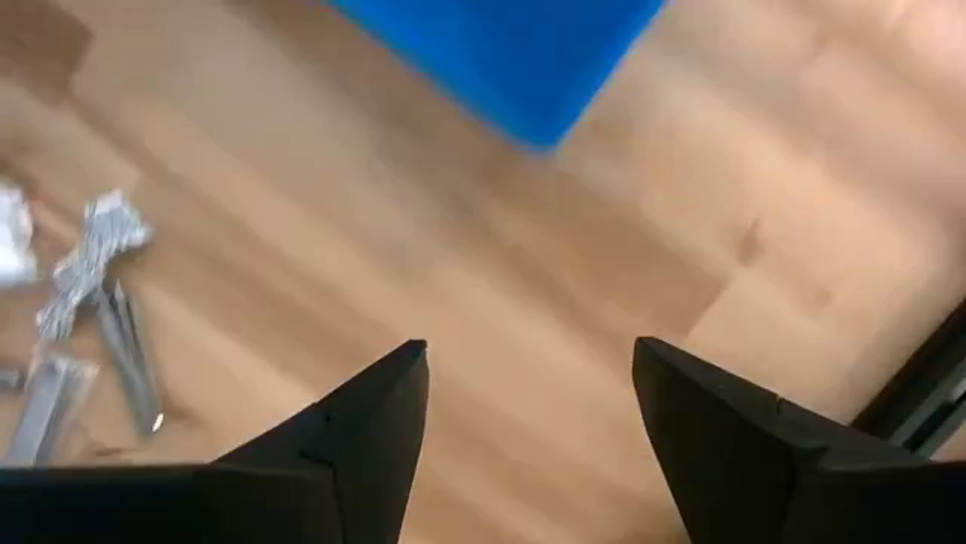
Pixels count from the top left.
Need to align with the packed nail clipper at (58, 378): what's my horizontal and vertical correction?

Left by 232 mm, down by 82 mm.

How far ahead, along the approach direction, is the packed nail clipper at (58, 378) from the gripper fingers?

116 mm.

